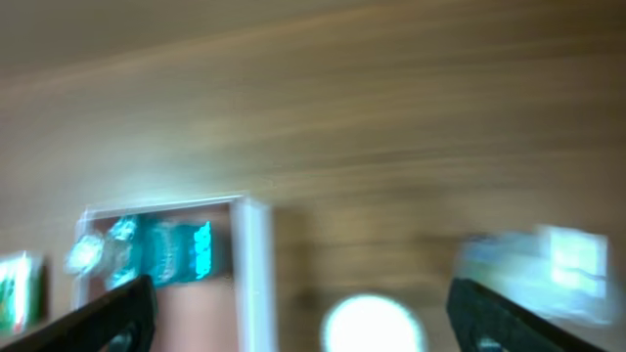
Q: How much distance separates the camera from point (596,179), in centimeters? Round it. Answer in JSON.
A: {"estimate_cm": 36}
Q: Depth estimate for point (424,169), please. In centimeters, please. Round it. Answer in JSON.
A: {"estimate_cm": 40}
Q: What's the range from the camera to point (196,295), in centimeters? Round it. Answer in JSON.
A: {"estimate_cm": 41}
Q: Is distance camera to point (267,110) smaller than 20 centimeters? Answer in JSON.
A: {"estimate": false}
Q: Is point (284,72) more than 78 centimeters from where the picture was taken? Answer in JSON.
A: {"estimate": false}
